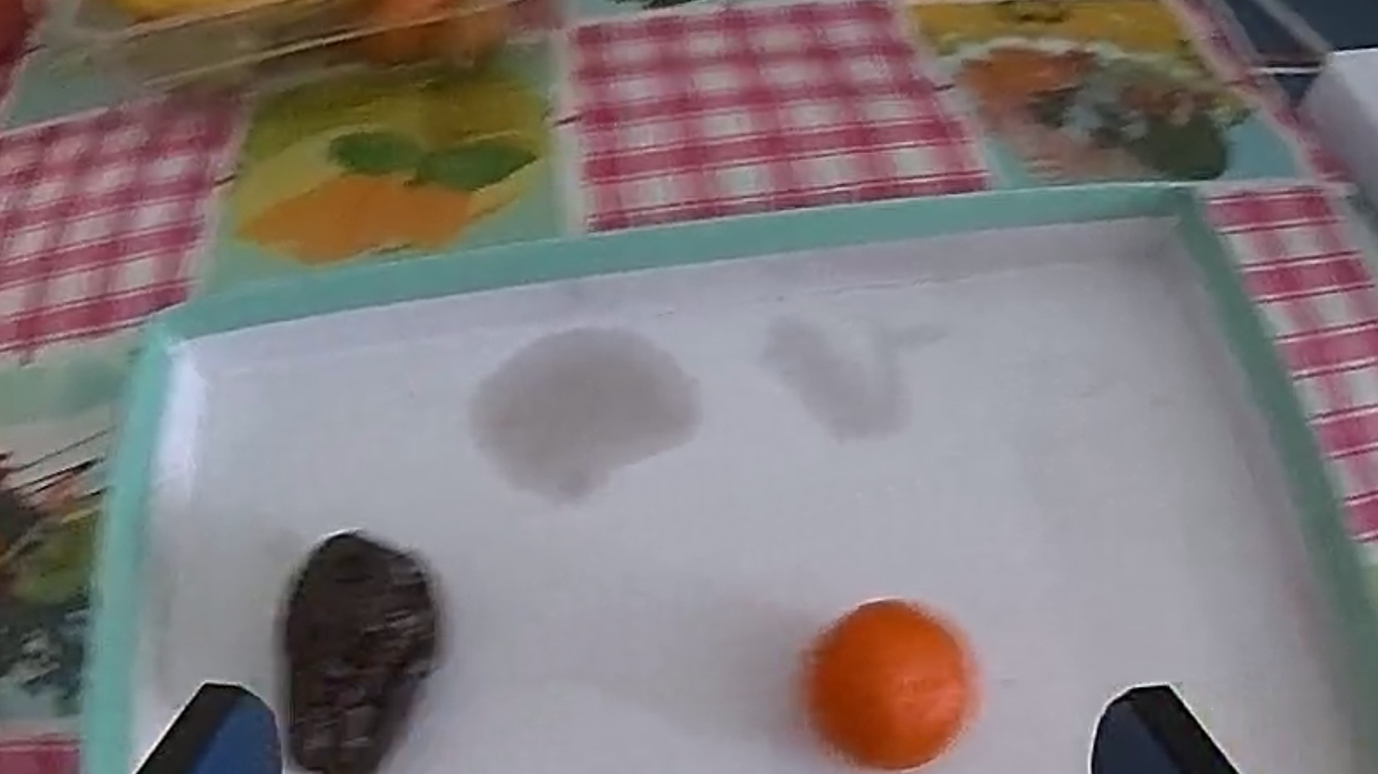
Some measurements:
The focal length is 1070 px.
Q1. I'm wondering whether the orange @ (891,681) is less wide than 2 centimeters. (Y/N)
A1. N

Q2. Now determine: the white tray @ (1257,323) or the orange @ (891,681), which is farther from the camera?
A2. The white tray is further.

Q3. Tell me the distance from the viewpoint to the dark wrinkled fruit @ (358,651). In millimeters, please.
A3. Maybe 219 millimeters.

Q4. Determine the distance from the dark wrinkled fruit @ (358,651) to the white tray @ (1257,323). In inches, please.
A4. They're about 9.4 inches apart.

